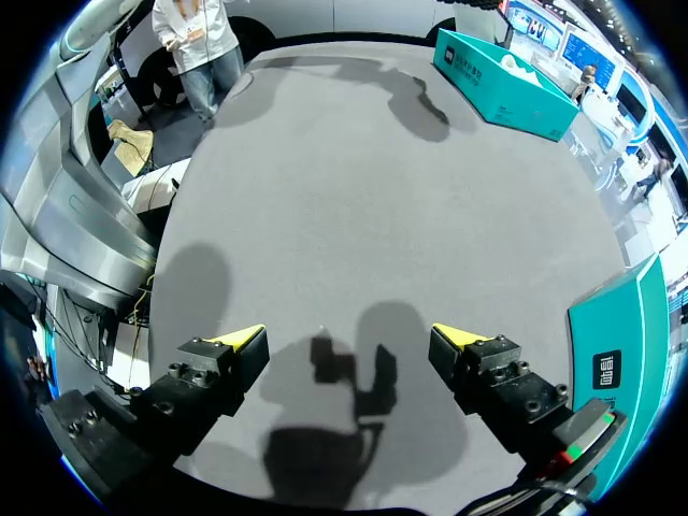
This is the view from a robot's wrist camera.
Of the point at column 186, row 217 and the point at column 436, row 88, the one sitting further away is the point at column 436, row 88.
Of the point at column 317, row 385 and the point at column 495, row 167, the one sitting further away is the point at column 495, row 167.
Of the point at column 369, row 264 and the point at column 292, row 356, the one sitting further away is the point at column 369, row 264.
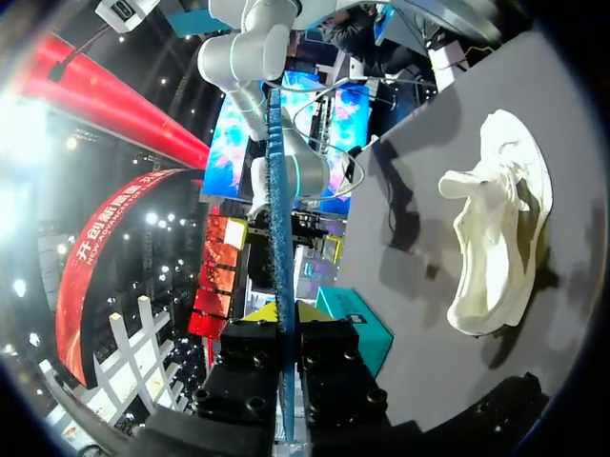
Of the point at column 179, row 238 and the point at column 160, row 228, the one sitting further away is the point at column 179, row 238.
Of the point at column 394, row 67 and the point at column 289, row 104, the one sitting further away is the point at column 289, row 104.
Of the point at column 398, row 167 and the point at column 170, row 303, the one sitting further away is the point at column 170, row 303.
